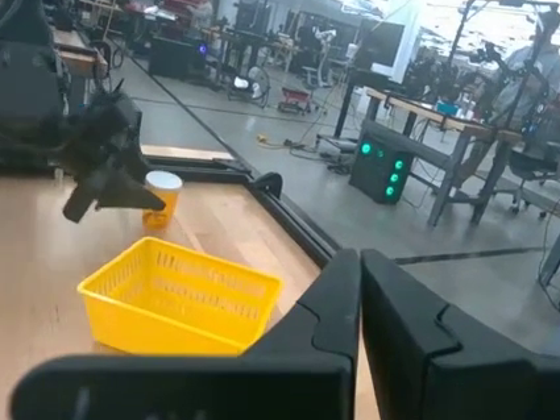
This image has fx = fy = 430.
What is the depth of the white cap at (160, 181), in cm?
55.3
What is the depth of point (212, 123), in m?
3.92
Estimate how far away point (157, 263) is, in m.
0.44
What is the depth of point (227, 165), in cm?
85.7
